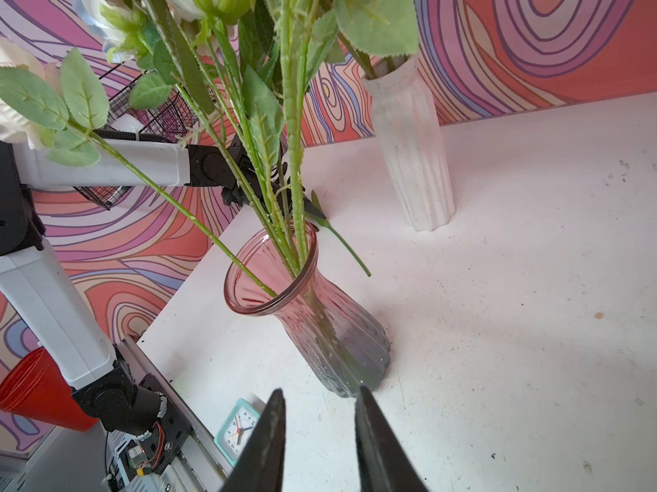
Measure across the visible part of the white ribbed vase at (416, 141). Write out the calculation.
True size ≈ 7.9 cm
Edges: (381, 151), (441, 134)
Size in pixels = √((441 - 381)² + (151 - 134)²) = 62 px
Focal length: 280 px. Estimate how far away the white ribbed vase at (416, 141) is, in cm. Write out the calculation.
Depth = focal length · true size / size in pixels = 280 · 7.9 / 62 = 35.7 cm
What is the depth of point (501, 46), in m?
0.503
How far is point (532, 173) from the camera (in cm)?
42.8
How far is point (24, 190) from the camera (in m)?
0.290
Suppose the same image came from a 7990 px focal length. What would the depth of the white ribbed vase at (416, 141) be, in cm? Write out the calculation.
Depth = focal length · true size / size in pixels = 7990 · 7.9 / 62 = 1018.1 cm
